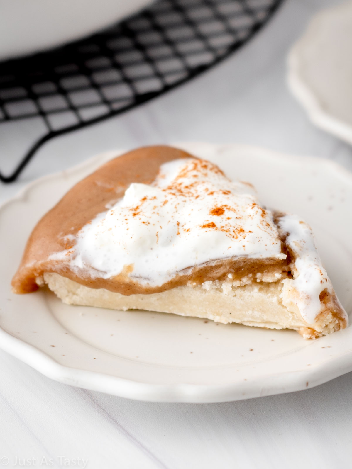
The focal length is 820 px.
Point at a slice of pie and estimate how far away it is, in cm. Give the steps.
Pixel: (181, 247)
Endpoints: (40, 221), (329, 280)
Size in pixels = √((329 - 40)² + (280 - 221)²) = 295 px
True size ≈ 11.0 cm
Depth = focal length × true size / size in pixels = 820 × 11.0 / 295 = 30.6 cm
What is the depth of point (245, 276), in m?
0.301
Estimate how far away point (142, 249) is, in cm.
30.0
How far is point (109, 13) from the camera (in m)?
0.406
